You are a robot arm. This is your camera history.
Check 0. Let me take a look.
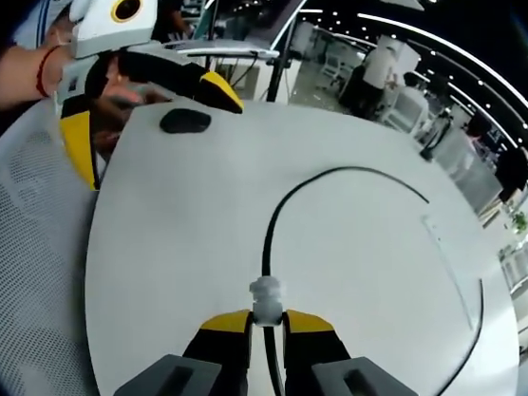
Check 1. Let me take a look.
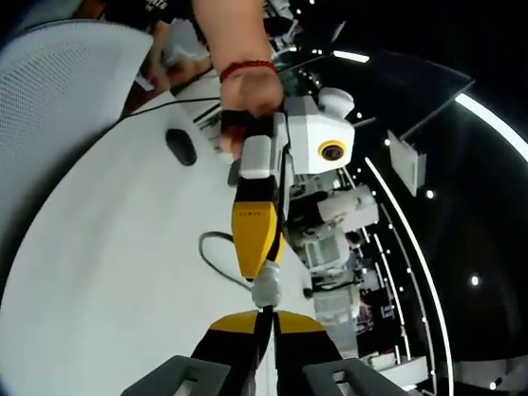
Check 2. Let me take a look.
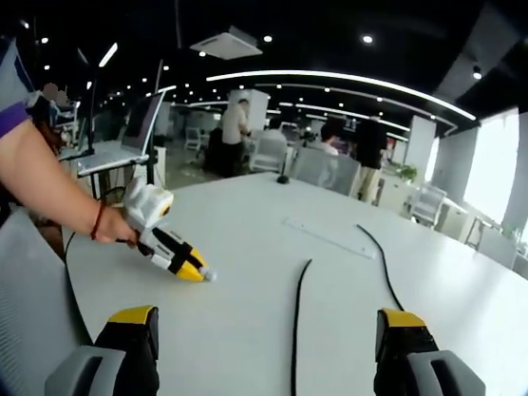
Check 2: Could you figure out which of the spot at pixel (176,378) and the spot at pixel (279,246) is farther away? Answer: The spot at pixel (279,246).
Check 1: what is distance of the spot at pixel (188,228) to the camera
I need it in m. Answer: 0.381 metres.
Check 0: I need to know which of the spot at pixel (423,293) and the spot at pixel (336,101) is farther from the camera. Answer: The spot at pixel (336,101).
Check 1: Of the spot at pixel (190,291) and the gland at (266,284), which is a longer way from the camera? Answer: The spot at pixel (190,291).
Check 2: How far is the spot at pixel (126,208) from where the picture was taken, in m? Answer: 0.261 metres.
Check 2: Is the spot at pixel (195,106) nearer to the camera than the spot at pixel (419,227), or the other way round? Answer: The spot at pixel (419,227).
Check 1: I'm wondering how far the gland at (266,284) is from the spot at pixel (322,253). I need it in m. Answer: 2.824 metres.
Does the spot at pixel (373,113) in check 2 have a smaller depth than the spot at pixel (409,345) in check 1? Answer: No.
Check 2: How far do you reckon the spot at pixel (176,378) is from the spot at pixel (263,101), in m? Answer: 5.432 metres.
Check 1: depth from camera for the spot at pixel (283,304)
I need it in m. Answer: 0.652 metres.
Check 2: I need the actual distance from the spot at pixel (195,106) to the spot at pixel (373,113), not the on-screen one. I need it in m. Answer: 5.210 metres.
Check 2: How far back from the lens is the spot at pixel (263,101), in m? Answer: 4.833 metres.
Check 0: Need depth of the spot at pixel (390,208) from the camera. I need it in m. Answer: 0.331 metres.
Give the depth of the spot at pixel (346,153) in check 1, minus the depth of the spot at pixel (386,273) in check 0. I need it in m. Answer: -0.047 metres.
